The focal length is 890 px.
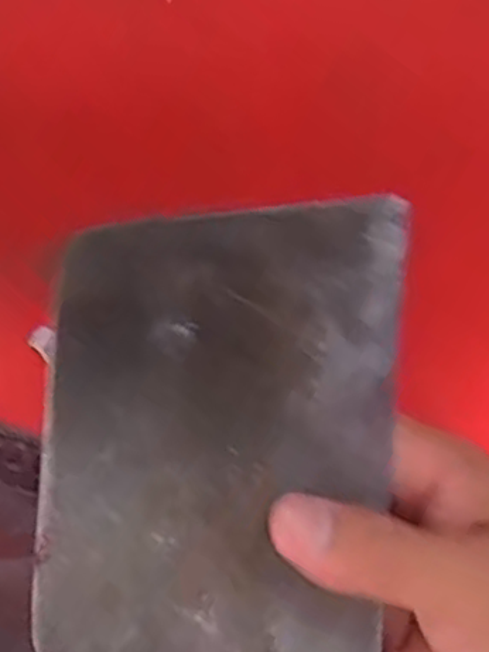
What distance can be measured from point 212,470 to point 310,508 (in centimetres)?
2.8

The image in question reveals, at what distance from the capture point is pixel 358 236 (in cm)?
24.8

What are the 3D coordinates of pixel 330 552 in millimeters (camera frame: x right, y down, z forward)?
(22, 58, 227)

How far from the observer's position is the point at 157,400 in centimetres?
23.4

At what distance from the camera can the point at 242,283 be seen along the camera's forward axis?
24.0 centimetres

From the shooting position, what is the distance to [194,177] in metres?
1.282

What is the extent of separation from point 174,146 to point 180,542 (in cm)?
105.1

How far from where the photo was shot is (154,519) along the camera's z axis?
0.231 metres

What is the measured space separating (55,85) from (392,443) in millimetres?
1029

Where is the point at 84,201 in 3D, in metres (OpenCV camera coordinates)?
(-0.242, -0.187, 1.353)

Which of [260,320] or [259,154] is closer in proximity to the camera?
[260,320]

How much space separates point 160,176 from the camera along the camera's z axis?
1.288 m

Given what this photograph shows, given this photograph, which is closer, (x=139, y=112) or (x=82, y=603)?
(x=82, y=603)

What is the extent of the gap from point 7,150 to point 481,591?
116.5 centimetres

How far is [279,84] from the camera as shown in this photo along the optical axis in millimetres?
1043

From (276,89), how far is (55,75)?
11.84 inches

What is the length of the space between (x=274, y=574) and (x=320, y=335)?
0.217 ft

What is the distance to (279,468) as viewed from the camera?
0.240 metres

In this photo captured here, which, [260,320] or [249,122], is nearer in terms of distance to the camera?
[260,320]

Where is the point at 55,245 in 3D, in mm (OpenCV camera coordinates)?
(-290, -123, 1371)

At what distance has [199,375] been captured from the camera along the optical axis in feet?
0.776
